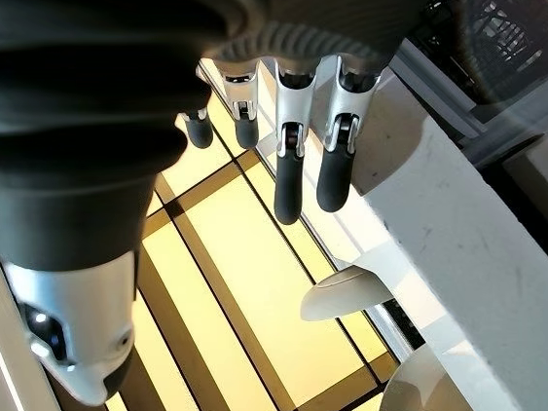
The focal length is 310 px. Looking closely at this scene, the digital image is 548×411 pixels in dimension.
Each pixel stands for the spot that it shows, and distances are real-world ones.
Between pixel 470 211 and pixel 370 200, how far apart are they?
0.146 ft

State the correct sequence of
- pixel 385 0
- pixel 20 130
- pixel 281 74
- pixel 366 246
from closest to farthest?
pixel 20 130 → pixel 385 0 → pixel 281 74 → pixel 366 246

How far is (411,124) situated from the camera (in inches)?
5.84

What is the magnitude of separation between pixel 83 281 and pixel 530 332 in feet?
0.566

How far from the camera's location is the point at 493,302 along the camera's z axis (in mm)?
139

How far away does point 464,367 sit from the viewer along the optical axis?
0.150m

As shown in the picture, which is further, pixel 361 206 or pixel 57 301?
pixel 361 206

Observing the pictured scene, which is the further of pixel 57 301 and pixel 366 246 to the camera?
pixel 366 246

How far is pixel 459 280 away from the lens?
139 mm

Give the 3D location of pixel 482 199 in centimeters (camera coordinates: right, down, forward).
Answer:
(9.2, -0.2, 14.6)

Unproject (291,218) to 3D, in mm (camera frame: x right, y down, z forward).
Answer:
(9, 7, 165)

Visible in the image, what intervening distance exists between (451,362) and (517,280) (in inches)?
2.08

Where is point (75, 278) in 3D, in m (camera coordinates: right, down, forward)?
(-0.042, 0.015, 0.061)

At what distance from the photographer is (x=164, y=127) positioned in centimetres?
6.1

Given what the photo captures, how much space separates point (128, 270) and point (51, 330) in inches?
0.82

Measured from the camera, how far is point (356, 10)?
7.1cm

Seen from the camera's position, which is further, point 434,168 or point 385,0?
point 434,168

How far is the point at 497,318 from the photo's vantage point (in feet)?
0.453

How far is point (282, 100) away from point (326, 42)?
4.7cm

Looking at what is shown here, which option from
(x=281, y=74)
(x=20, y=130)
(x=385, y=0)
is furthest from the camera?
(x=281, y=74)

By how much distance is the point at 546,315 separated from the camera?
0.457 feet

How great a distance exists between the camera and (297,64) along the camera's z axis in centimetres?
9.2

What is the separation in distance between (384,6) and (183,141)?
0.053 m
